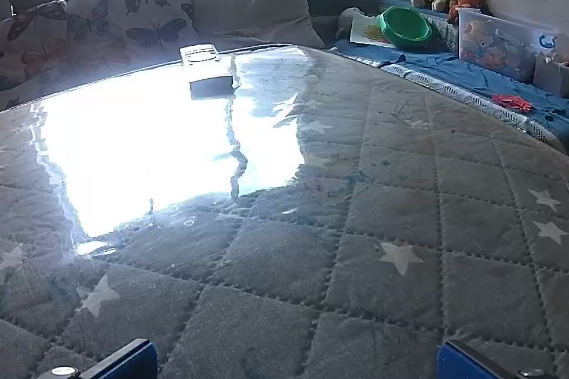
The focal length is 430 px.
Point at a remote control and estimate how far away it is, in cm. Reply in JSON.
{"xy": [208, 75], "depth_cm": 40.3}
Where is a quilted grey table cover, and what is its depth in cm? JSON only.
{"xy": [298, 237], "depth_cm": 20.1}
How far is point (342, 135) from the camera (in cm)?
30.2
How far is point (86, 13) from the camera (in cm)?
144.1
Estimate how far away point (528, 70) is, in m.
1.588
